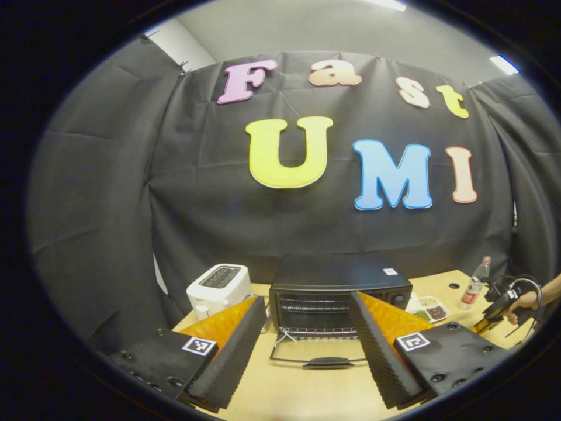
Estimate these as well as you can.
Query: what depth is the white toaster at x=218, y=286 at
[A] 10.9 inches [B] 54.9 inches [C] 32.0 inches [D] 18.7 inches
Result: D
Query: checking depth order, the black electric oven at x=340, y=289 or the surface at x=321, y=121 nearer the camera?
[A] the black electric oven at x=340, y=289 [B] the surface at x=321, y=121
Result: A
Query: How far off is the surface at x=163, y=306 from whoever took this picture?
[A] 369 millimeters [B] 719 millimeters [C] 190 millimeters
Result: B
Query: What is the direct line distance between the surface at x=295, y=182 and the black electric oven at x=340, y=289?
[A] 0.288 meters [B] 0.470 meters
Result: B
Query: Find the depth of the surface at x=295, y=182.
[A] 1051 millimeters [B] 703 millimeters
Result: B
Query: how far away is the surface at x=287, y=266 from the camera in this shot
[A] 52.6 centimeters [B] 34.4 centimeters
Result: A
